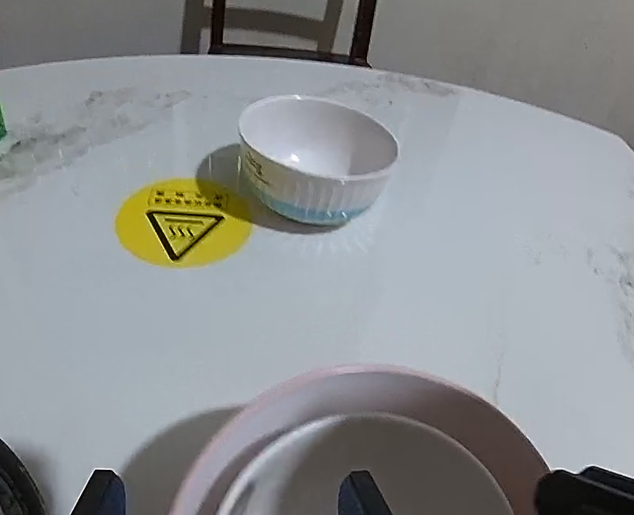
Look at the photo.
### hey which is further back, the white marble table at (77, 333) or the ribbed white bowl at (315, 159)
ribbed white bowl

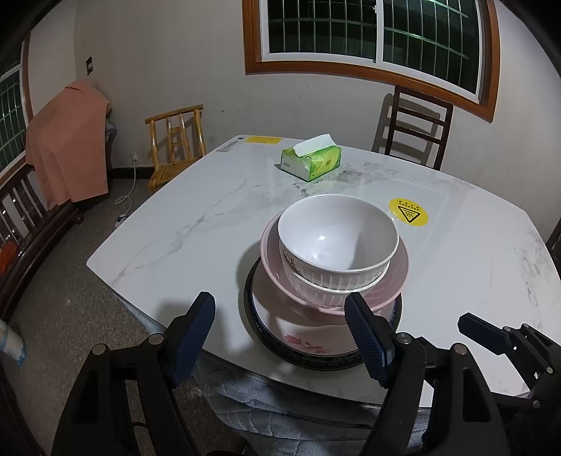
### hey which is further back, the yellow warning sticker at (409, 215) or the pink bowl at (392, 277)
yellow warning sticker

